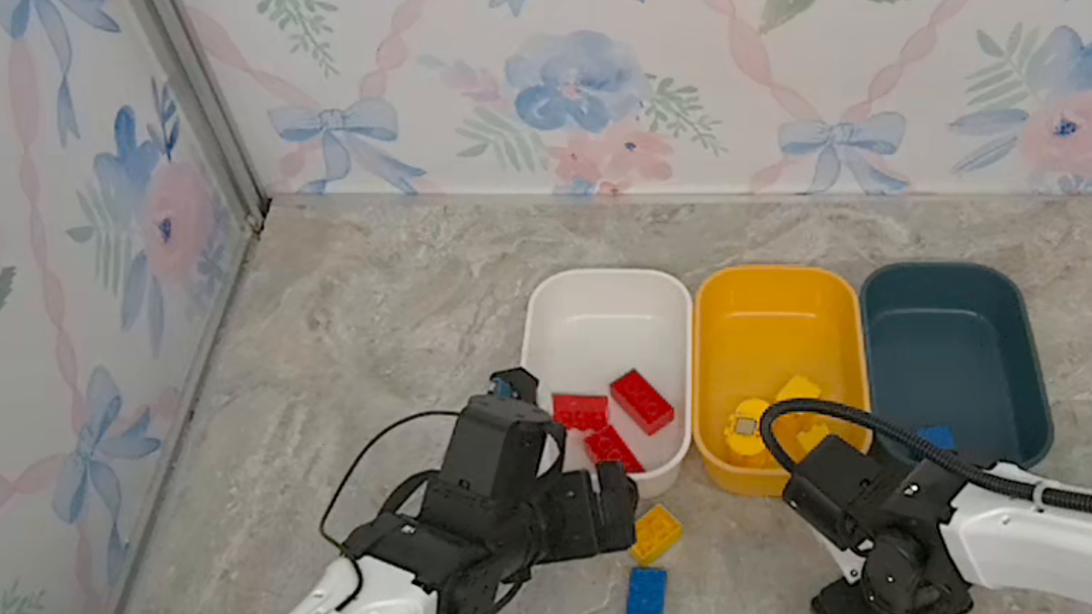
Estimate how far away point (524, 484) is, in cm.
69.6
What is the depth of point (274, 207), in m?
1.239
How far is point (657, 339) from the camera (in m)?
1.080
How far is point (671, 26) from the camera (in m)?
1.087
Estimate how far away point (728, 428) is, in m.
1.004
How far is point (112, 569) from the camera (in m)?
0.982
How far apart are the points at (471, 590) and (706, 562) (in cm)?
35.8
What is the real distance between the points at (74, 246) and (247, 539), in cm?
30.1
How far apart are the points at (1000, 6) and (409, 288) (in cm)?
68.4
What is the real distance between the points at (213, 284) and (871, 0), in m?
0.789
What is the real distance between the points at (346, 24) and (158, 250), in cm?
30.1
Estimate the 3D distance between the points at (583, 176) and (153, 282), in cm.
46.9
